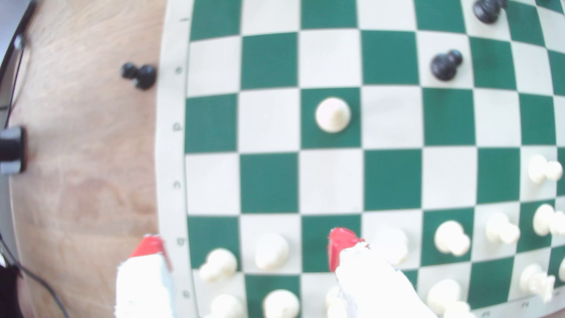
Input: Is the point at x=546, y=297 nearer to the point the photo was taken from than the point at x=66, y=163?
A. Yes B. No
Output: A
